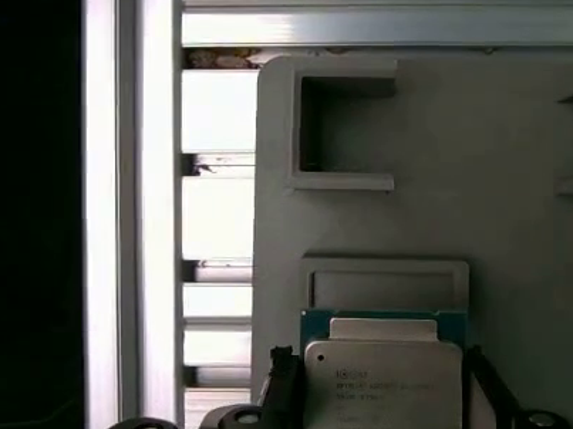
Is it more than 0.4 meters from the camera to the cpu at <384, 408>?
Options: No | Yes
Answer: No
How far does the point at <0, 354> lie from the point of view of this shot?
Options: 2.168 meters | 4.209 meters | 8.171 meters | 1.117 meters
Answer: 1.117 meters
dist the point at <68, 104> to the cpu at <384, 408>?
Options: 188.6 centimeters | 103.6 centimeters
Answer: 103.6 centimeters
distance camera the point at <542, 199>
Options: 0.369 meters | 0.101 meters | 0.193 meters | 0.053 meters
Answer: 0.193 meters
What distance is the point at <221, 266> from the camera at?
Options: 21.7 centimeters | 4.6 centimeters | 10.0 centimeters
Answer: 21.7 centimeters
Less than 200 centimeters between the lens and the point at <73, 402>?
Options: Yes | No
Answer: Yes
